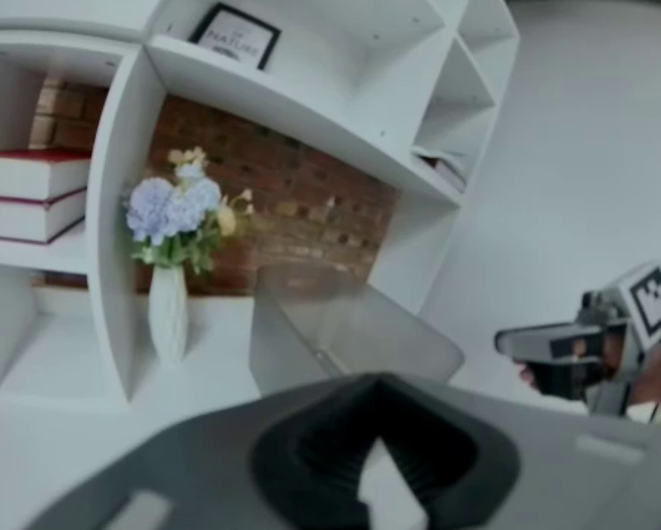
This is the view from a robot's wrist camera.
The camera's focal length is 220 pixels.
- In this image, which is closer: the spot at (300, 284) or the spot at (286, 362)?
- Comparing the spot at (300, 284) with the spot at (286, 362), the nearer to the camera is the spot at (286, 362).
- How far from the camera would you say the box at (343, 328) is?
- The distance between the lens and the box at (343, 328) is 57.6 centimetres.
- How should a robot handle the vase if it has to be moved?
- Grip its body gently and keep it upright so that it doesn't tip over or lose what it holds.
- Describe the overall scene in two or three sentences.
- The tilted view shows a white shelving unit with a brick-patterned backing, holding thick books, a framed print and a white vase of blue and cream flowers. A translucent grey bin sits near the vase, and a dark gripper fills the bottom of the view. At the right, another gripper-like device with a black-and-white marker is seen against a plain pale wall.
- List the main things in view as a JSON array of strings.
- ["white shelving unit", "thick books", "framed print", "vase of flowers", "translucent grey bin", "brick-patterned backing", "gripper", "device with a black-and-white marker"]
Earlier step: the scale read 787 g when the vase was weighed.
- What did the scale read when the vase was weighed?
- The scale read 787 g.
